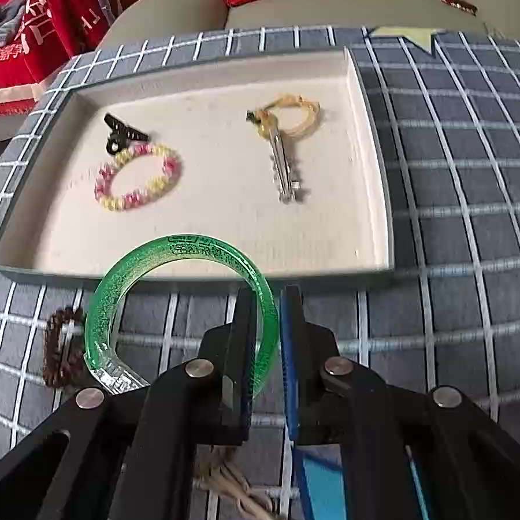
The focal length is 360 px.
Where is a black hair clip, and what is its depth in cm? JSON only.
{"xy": [121, 134], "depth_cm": 29.1}
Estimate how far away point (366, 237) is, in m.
0.221
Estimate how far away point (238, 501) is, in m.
0.144
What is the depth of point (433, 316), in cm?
18.6
